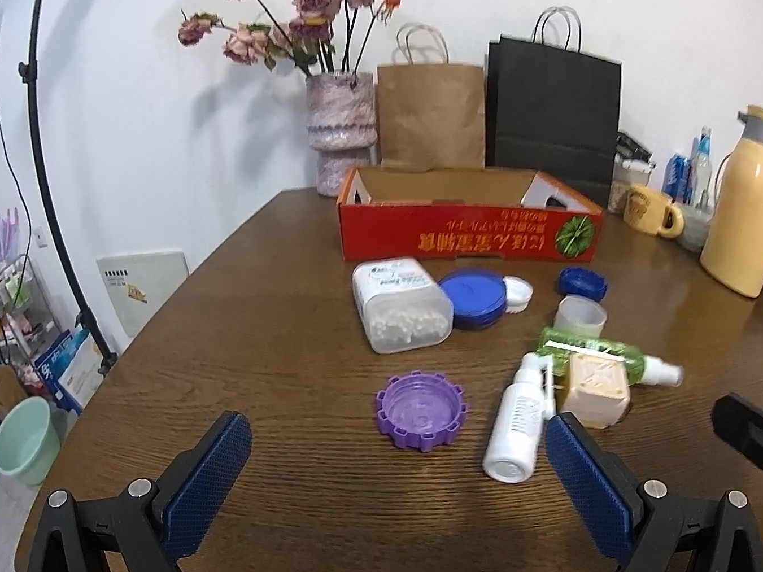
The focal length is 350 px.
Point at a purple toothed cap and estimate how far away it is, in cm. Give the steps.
Pixel: (422, 411)
Edges: (375, 404), (465, 418)
Span in the image = √((465 - 375)² + (418 - 404)²) = 91 px
Physical span ≈ 5.3 cm
Distance = focal length × physical span / span in the image = 350 × 5.3 / 91 = 20.4 cm
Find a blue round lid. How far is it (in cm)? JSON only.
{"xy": [476, 291], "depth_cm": 29.4}
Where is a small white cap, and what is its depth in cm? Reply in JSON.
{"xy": [658, 372], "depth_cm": 20.9}
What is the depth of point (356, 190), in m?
0.474
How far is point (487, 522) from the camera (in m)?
0.154
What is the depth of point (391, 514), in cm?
16.0
